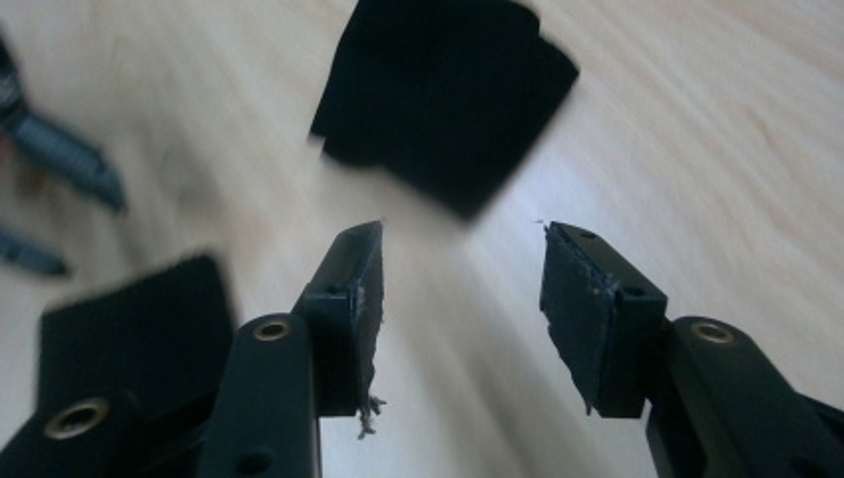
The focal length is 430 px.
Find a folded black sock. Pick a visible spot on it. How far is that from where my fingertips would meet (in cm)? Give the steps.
Where the fingertips would meet: pixel (455, 263), depth ≈ 11.2 cm
Folded black sock: pixel (448, 94), depth ≈ 17.8 cm
Ahead = object depth - fingertip depth = 17.8 - 11.2 = 6.6 cm
Right of the fingertips ≈ 0.3 cm
Down from the fingertips ≈ -6.6 cm
Total distance = sqrt(ahead^2 + right^2 + down^2) = sqrt(6.6^2 + 0.3^2 + (-6.6)^2) = 9.3 cm
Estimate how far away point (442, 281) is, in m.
0.167
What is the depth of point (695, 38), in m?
0.202
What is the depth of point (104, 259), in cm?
18.8
